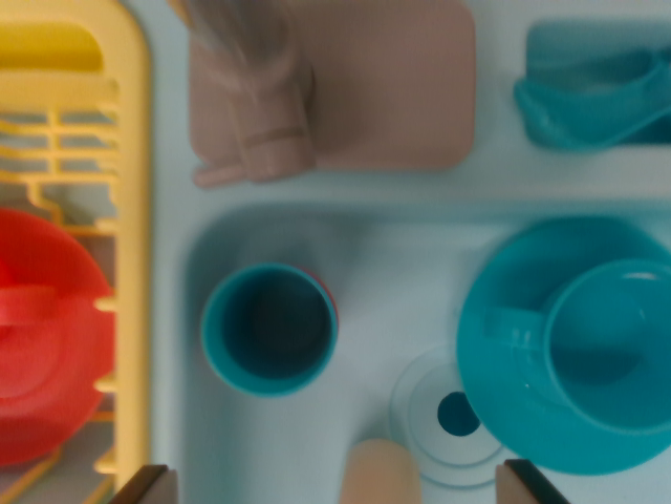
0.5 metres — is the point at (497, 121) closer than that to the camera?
yes
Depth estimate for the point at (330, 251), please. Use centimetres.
26 centimetres
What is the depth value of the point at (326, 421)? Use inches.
10 inches
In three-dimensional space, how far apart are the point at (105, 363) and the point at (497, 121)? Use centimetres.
17 centimetres
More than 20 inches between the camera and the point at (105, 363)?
no
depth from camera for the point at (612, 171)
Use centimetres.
20 centimetres
